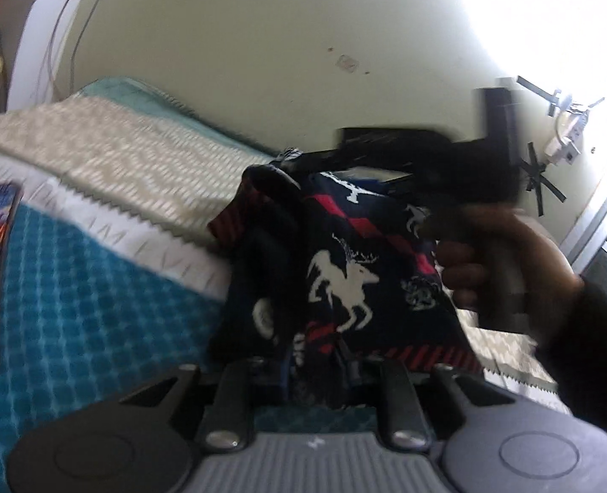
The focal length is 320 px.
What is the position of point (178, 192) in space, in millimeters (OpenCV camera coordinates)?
(-116, -52, 274)

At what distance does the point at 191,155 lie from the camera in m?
0.362

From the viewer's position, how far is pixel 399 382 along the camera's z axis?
3.21 inches

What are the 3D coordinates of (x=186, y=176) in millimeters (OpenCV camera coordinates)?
(-122, -74, 308)

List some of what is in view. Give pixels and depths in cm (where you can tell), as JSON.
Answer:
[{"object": "reindeer-print garment", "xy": [349, 277]}, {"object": "bed", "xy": [96, 303], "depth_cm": 14.1}]

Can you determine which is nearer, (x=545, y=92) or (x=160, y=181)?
(x=160, y=181)

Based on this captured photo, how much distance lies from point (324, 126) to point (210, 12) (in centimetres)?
30.9

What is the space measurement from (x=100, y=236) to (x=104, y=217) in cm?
2.4

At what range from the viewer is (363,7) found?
0.434 m

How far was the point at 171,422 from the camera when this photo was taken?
0.198 feet

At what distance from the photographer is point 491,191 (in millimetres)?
193

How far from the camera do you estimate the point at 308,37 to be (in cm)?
46.5

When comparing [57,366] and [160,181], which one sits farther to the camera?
[160,181]

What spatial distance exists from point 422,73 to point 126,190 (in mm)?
530

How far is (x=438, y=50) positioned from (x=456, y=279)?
49.2cm

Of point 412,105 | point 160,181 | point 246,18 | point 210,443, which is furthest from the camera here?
point 412,105

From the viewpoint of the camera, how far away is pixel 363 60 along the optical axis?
0.488 metres

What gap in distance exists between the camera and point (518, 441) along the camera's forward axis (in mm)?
47
